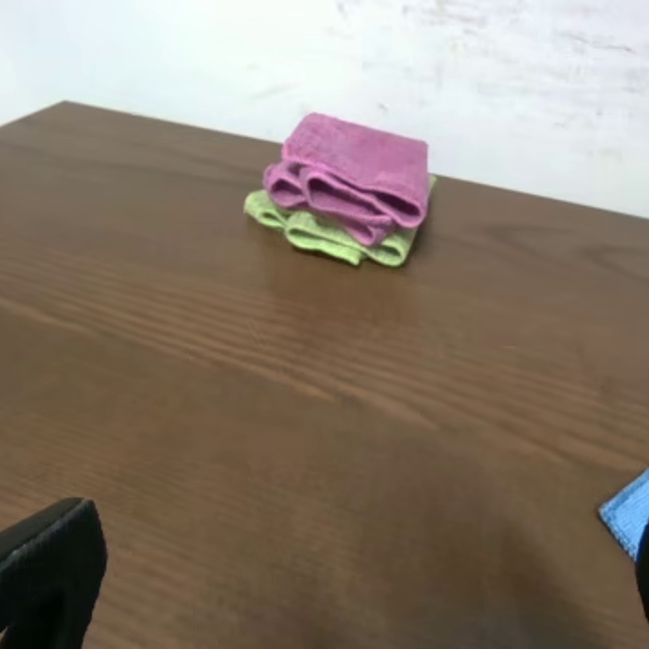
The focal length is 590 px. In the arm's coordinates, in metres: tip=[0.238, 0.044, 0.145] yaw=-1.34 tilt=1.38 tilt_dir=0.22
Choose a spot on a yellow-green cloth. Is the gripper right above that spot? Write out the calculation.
Yellow-green cloth: at (312, 233)
Going straight down, the gripper lands: below the image
Offset right in the image ≈ -0.029 m
Offset up in the image ≈ 0.339 m
Image right, in the arm's axes = (cos(yaw), sin(yaw)) = (cos(-1.34), sin(-1.34)) = (0.229, -0.973)
Image up, in the arm's axes = (-sin(yaw), cos(yaw)) = (0.973, 0.229)
Move = offset right × image right + offset up × image up = -0.029 × (0.229, -0.973) + 0.339 × (0.973, 0.229) = (0.323, 0.106) m
Target = tip + move = (0.238, 0.044) + (0.323, 0.106) = (0.561, 0.150) m
Distance to move = √(0.323² + 0.106²) = 0.340 m
Lined up (within 0.02 m)? 0.340 ≥ 0.02, so no
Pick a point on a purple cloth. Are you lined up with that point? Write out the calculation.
Purple cloth: at (352, 173)
Going straight down, the gripper lands: below the image
Offset right in the image ≈ -0.004 m
Offset up in the image ≈ 0.350 m
Image right, in the arm's axes = (cos(yaw), sin(yaw)) = (cos(-1.34), sin(-1.34)) = (0.229, -0.973)
Image up, in the arm's axes = (-sin(yaw), cos(yaw)) = (0.973, 0.229)
Move = offset right × image right + offset up × image up = -0.004 × (0.229, -0.973) + 0.350 × (0.973, 0.229) = (0.340, 0.084) m
Target = tip + move = (0.238, 0.044) + (0.340, 0.084) = (0.578, 0.128) m
Distance to move = √(0.340² + 0.084²) = 0.350 m
Lined up (within 0.02 m)? 0.350 ≥ 0.02, so no
